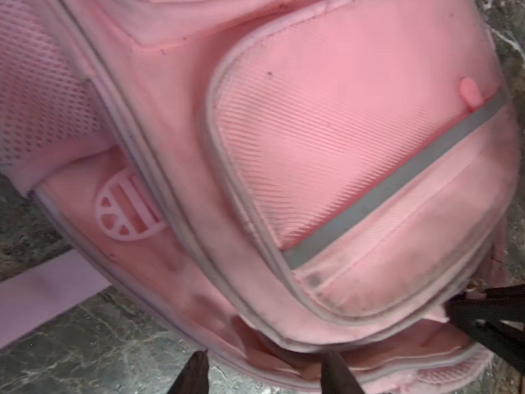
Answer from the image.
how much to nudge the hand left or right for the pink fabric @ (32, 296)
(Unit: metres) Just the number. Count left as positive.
0.115

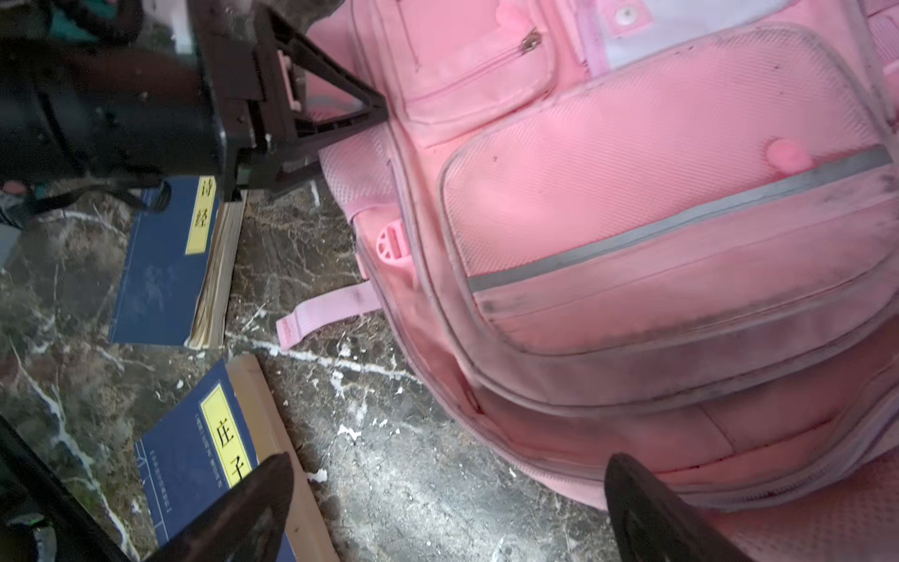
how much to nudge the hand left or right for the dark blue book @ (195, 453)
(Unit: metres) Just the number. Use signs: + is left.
0.200

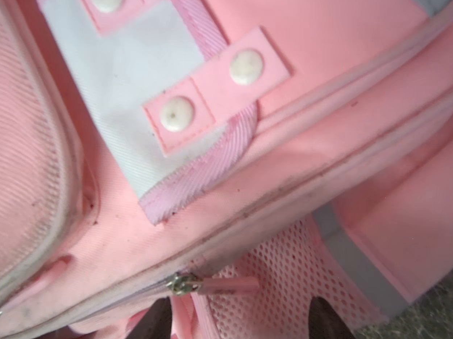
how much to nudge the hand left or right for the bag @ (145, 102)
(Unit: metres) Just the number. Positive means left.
0.033

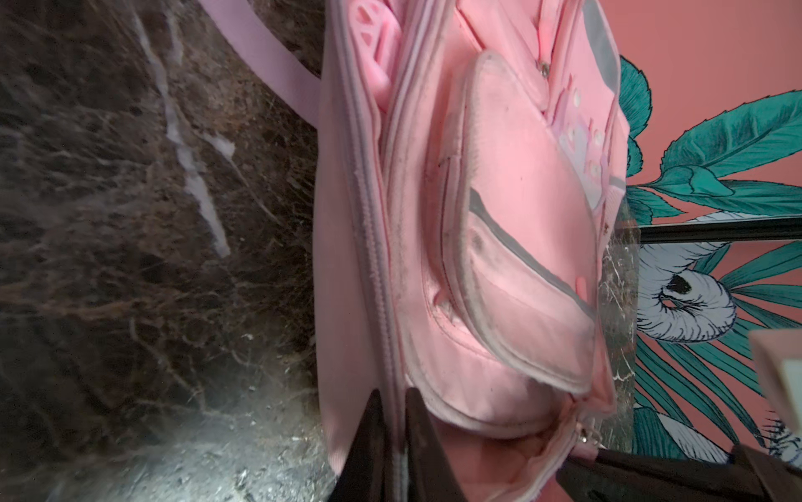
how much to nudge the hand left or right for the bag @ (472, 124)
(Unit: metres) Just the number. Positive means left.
-0.038

